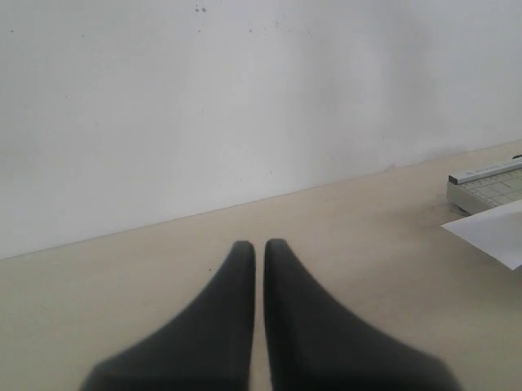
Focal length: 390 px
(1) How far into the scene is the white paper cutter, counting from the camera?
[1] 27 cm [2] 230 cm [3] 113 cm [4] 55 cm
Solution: 4
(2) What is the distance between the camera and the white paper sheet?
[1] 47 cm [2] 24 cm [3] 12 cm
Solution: 1
